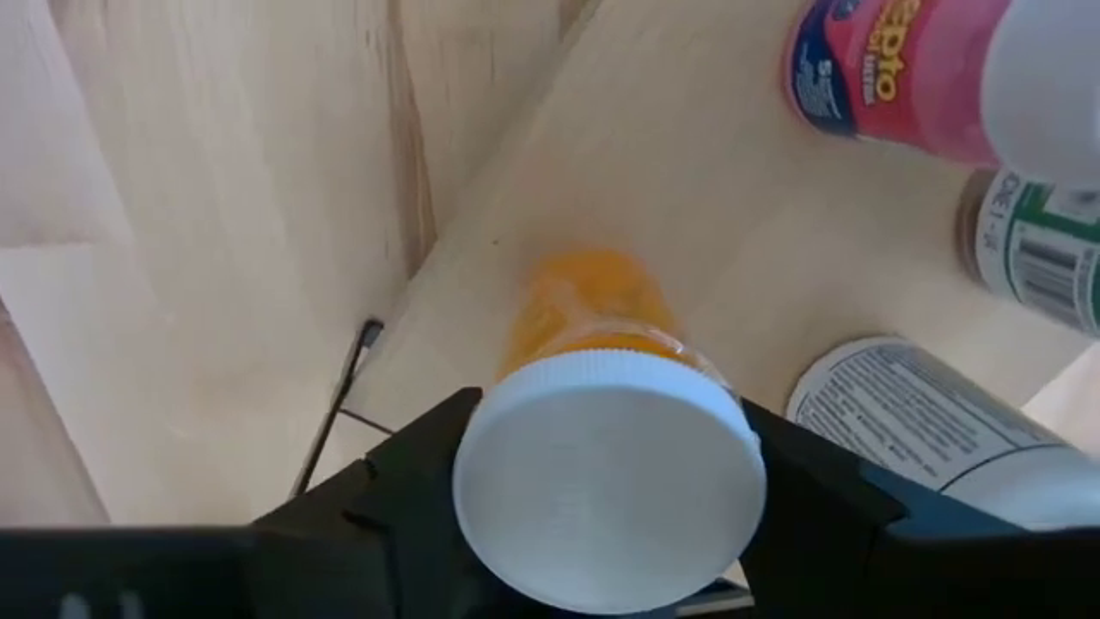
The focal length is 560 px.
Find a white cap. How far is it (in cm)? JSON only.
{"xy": [609, 463], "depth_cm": 7.3}
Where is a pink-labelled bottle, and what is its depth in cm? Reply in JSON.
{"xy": [959, 78], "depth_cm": 9.5}
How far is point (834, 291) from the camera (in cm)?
16.2
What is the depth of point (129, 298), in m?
0.184
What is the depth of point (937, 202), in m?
0.154
